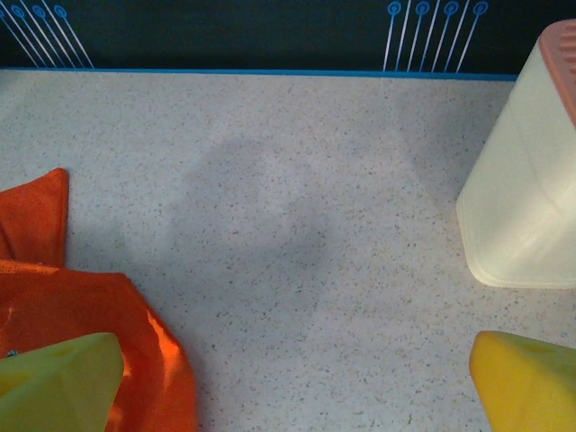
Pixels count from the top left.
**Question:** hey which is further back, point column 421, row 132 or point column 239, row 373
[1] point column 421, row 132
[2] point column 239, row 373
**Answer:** [1] point column 421, row 132

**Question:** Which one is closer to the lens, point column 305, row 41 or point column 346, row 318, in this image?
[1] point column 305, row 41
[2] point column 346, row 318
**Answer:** [2] point column 346, row 318

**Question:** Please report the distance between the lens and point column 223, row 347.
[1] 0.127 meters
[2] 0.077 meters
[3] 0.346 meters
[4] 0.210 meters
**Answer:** [3] 0.346 meters

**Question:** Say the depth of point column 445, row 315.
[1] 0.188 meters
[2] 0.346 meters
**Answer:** [2] 0.346 meters

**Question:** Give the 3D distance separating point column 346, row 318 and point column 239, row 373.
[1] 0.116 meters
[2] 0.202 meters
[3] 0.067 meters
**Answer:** [1] 0.116 meters

